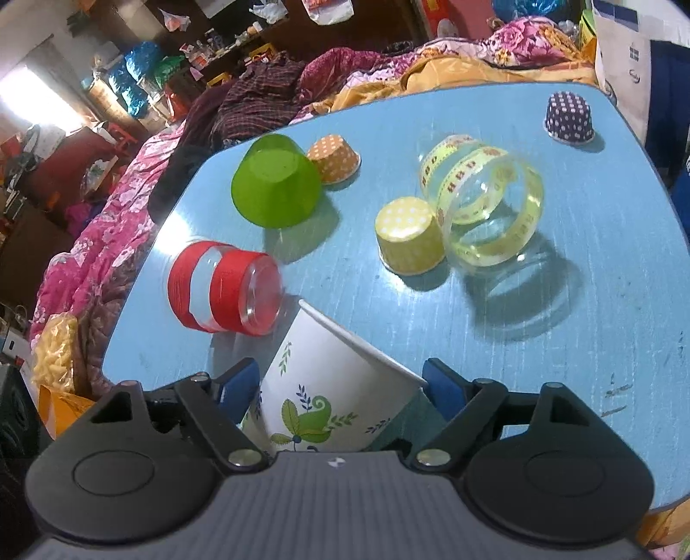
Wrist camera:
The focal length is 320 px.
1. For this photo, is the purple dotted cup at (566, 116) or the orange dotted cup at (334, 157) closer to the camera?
the purple dotted cup
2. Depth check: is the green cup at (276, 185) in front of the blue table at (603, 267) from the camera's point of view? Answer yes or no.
no
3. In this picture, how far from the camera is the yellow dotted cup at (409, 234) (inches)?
~7.4 in
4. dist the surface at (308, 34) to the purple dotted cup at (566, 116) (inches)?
~104.8 in
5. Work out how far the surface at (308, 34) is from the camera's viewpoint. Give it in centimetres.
~196.5 cm
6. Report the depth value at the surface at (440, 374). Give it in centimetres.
~11.3 cm
